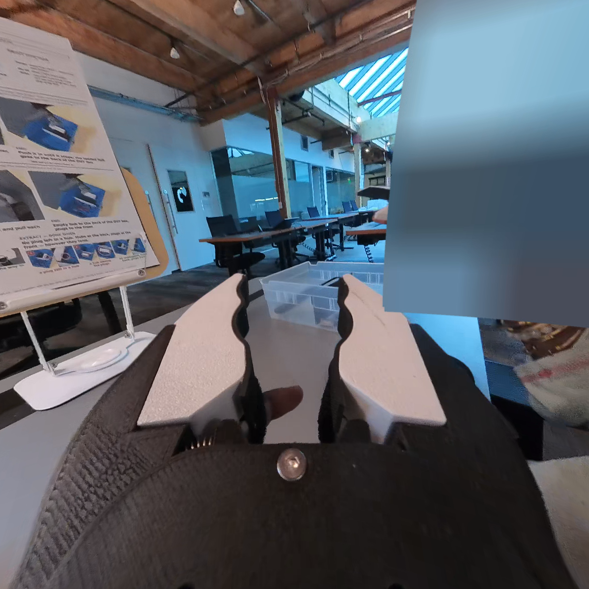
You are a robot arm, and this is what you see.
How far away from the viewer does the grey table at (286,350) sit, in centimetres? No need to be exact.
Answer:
about 46 cm
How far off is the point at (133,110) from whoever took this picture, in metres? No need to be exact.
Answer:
about 4.24 m
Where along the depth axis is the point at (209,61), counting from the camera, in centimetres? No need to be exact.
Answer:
about 411 cm
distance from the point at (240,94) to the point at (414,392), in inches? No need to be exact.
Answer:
about 238 in
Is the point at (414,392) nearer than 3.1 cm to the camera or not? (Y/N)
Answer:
N
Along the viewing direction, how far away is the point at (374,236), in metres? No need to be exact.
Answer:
about 1.95 m
